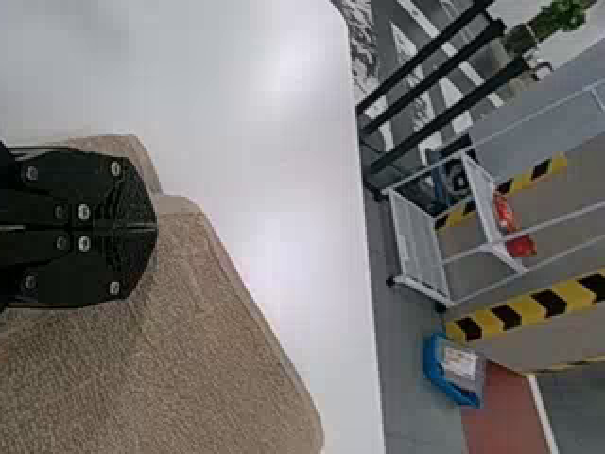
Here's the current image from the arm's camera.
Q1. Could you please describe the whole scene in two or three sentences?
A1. A black gripper reaches in from the left over a brown cloth lying on a white tabletop. Beyond the table, the background appears turned sideways, with a white-framed rack or cart, a blue bin on a grey floor, and a wall marked with yellow and black striped tape. Some dark bars and a bit of greenery can be seen towards the top right.

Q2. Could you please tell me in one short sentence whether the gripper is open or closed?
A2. The gripper appears to be closed, with its two black halves meeting along the middle.

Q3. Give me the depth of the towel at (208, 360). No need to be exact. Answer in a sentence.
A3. By my estimate, the towel at (208, 360) is 0.2 metres from the camera.

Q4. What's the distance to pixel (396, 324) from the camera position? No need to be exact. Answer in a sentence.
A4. Pixel (396, 324) appears at a camera distance of 1.8 metres.

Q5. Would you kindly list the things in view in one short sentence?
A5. In view are a black gripper, a brown cloth, a white table, a white-framed rack, a red item, a blue bin, yellow and black striped tape, dark bars and some greenery.

